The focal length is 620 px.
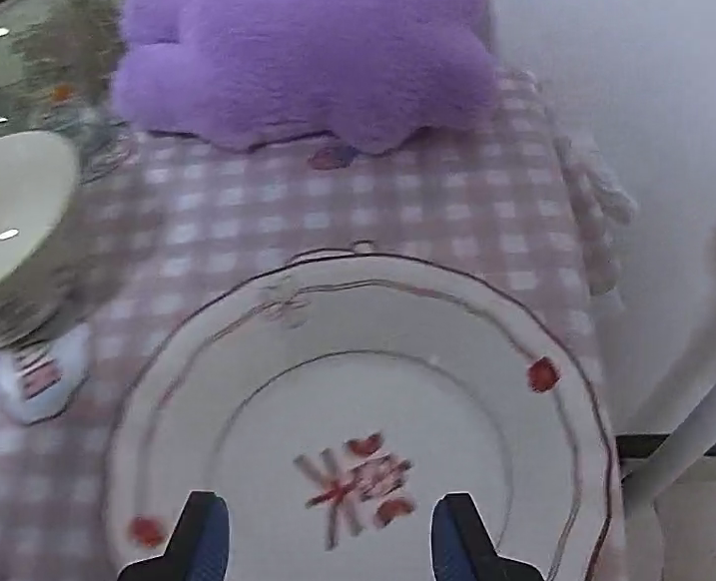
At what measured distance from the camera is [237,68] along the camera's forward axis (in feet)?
1.04

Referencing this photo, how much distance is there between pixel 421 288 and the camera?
0.808ft

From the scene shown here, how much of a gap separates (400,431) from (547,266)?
0.11 m

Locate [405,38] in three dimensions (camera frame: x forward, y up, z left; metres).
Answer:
(0.306, 0.134, -0.026)

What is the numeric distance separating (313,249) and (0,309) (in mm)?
150

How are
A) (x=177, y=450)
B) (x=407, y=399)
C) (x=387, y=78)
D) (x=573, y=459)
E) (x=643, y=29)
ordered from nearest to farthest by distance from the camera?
1. (x=573, y=459)
2. (x=177, y=450)
3. (x=407, y=399)
4. (x=387, y=78)
5. (x=643, y=29)

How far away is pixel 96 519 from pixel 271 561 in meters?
0.08

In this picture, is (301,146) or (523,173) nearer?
(523,173)

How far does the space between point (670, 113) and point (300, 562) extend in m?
0.42

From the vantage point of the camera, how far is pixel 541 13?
37.8cm

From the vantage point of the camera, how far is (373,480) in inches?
8.74

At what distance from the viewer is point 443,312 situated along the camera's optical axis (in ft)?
0.80

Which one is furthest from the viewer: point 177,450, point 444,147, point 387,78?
point 444,147

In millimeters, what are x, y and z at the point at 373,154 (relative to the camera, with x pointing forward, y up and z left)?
(339, 76, -9)

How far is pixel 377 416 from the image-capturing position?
23.7cm

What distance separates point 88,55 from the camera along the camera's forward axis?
1.111 feet

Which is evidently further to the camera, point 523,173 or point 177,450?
point 523,173

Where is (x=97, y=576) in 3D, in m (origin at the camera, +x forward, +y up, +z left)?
(0.206, -0.110, 0.102)

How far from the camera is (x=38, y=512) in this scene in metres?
0.22

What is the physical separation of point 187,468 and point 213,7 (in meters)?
0.25

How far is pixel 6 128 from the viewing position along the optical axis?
33.4 cm

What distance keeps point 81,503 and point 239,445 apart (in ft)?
0.24

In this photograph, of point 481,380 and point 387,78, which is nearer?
point 481,380
